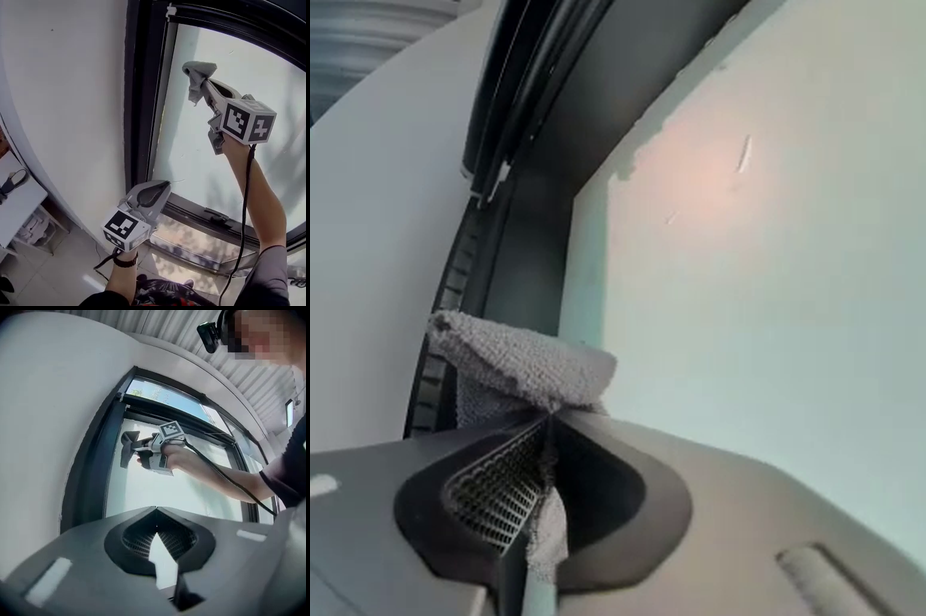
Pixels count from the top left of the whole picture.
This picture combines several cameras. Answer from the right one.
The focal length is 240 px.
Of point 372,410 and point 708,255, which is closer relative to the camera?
point 708,255

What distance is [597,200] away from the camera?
0.182 metres

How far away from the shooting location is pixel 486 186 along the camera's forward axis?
150 millimetres

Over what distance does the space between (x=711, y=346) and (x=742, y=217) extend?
4.7 cm

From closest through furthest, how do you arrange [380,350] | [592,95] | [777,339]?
[777,339] → [592,95] → [380,350]

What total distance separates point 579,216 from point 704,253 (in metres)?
0.140

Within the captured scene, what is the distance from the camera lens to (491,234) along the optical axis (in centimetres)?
16.0

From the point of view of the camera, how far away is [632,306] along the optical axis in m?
0.125

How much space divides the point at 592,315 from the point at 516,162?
0.130m

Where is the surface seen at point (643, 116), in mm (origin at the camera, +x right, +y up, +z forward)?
(24, 134, 145)

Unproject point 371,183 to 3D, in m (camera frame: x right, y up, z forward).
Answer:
(-0.284, 0.151, 0.171)

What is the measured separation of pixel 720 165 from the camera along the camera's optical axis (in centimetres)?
9.4

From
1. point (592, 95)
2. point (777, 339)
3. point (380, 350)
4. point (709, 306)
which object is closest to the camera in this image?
point (777, 339)

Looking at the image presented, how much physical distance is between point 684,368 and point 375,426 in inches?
10.32

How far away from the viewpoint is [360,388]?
13.9 centimetres

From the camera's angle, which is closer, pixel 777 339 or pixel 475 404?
pixel 777 339

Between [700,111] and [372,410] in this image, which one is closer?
[700,111]

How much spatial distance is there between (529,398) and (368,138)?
0.396 m

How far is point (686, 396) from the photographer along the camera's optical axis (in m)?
0.089

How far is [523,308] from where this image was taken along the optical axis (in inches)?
6.51

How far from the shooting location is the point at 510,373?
94mm

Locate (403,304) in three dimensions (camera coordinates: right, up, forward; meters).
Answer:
(-0.211, 0.001, 0.181)

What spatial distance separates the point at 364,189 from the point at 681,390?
36.3 centimetres
